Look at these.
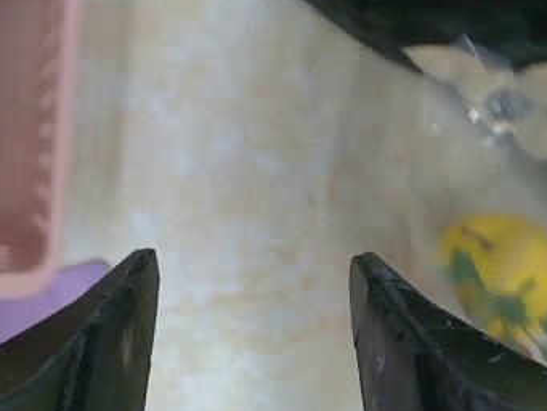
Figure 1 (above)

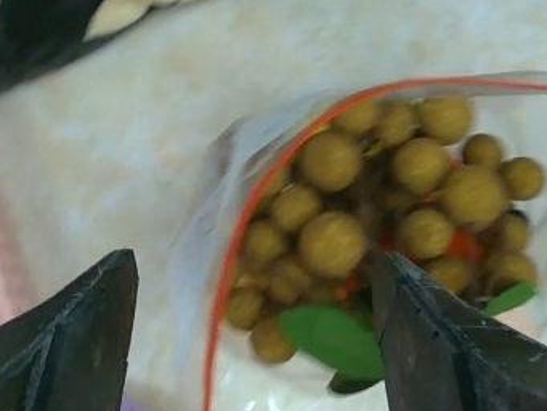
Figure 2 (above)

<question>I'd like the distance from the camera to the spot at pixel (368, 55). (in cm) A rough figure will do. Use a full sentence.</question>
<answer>The distance between the camera and the spot at pixel (368, 55) comes out to 46cm.</answer>
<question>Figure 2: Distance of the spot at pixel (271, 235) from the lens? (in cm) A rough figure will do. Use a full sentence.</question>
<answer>The spot at pixel (271, 235) is at a depth of 29cm.</answer>
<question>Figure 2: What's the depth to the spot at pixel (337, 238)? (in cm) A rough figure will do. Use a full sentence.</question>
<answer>The spot at pixel (337, 238) has a depth from the camera of 27cm.</answer>
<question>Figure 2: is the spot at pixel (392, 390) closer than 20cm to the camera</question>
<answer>Yes.</answer>
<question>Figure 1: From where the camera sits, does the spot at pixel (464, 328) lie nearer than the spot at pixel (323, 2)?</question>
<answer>Yes.</answer>
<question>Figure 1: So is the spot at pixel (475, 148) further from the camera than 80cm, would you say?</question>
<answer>No.</answer>
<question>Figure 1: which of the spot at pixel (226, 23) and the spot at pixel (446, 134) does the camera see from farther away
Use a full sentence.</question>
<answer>Out of the spot at pixel (226, 23) and the spot at pixel (446, 134), the one further from the camera is the spot at pixel (446, 134).</answer>
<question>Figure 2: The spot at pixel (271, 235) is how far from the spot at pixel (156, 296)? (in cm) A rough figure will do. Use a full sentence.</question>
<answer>Measured in 3D, the distance from the spot at pixel (156, 296) to the spot at pixel (271, 235) is 16cm.</answer>
